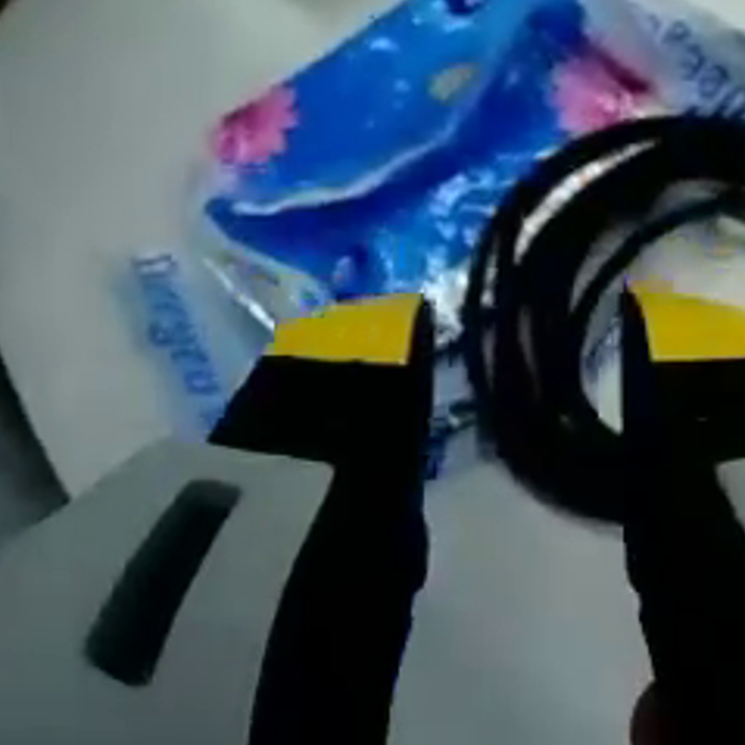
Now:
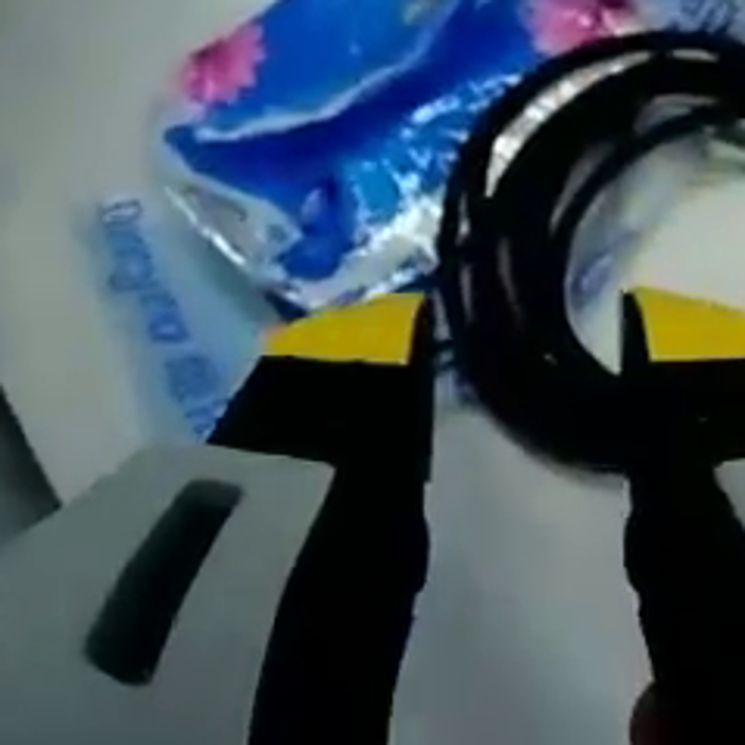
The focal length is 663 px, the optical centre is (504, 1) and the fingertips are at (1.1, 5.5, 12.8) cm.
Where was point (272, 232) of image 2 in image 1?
[305, 297]
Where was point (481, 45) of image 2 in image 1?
[509, 124]
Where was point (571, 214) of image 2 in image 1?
[590, 294]
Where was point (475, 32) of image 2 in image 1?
[503, 112]
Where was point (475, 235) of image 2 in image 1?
[498, 303]
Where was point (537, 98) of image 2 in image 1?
[562, 177]
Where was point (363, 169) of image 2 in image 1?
[392, 241]
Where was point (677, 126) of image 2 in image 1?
[695, 210]
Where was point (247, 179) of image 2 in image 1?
[282, 248]
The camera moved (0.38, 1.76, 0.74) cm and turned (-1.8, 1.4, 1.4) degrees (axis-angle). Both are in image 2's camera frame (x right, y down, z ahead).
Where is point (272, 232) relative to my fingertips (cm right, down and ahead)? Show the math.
Same point in image 1: (305, 297)
Lens distortion: too large to triangulate
Estimated depth ≈ 14.8 cm
Right of the camera ≈ -5.7 cm
Down from the camera ≈ 5.6 cm
From the fingertips = (right, down, depth) − fingertips = (-5.7, 5.6, 14.8) − (1.1, 5.5, 12.8) = (-6.8, 0.1, 2.0) cm
Between the fingers? no
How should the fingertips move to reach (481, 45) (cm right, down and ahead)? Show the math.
Same point in image 1: (509, 124)
Lens distortion: small
Corrected for the turn = (509, 124) rotated by (1.8, -1.4, -1.4) degrees = (496, 103)
Disparity in y = 103 − 45 = 58 px
Pixels from centre = 103 − 1 = 102 px
Depth = (focal length × move down − pixels from centre × move ahead) ÷ disparity = (663 × 1.76 − 102 × 0.74) ÷ 58 = (1166.88 − 75.48) ÷ 58 = 1091.4 ÷ 58 = 18.8 cm
Right of the camera = (x − centre x) × depth ÷ focal length = (481 − 504) × 18.8 ÷ 663 = -0.7 cm
Down from the camera = (y − centre y) × depth ÷ focal length = (45 − 1) × 18.8 ÷ 663 = 1.2 cm
From the fingertips = (right, down, depth) − fingertips = (-0.7, 1.2, 18.8) − (1.1, 5.5, 12.8) = (-1.8, -4.3, 6.0) cm
Between the fingers? no
